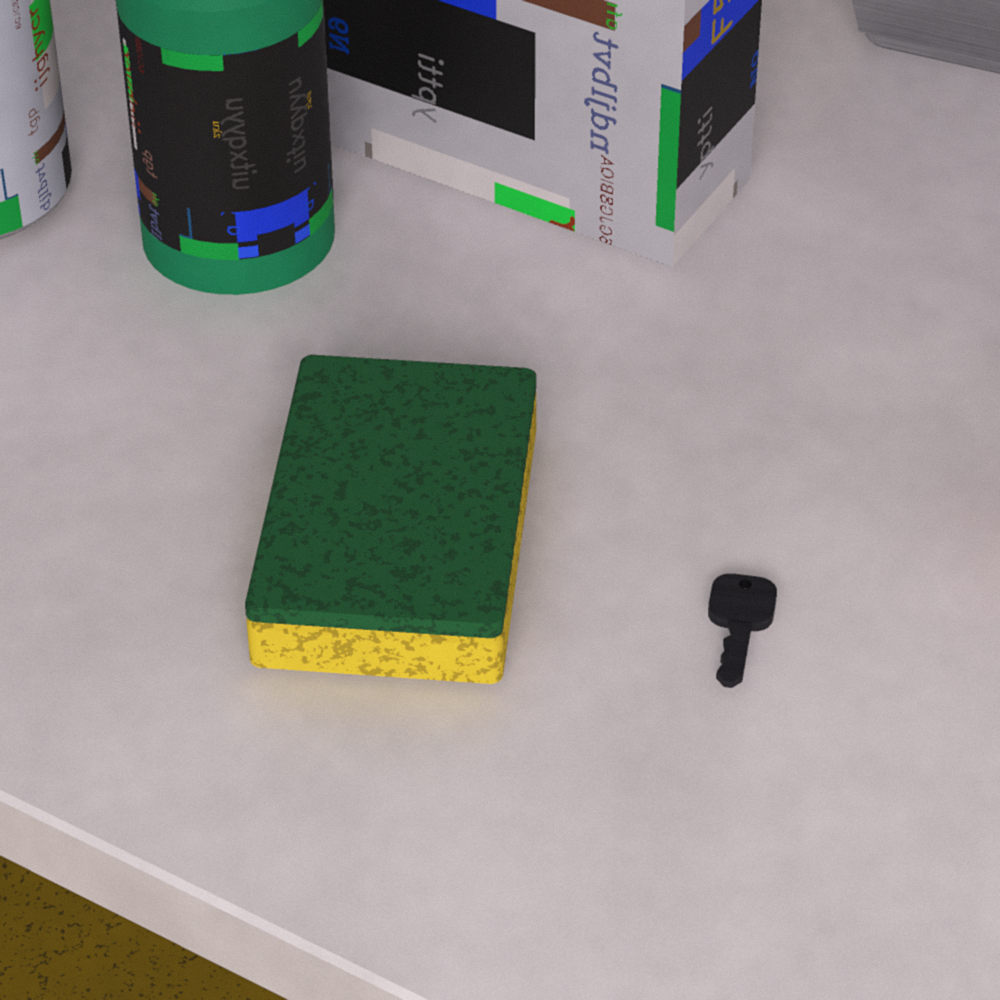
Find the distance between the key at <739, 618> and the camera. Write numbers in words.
Eighty-six centimetres

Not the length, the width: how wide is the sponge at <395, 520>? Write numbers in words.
Eight centimetres

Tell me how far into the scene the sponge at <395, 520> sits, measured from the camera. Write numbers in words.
Eighty-six centimetres

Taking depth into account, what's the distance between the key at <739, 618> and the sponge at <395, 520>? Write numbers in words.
Eleven centimetres

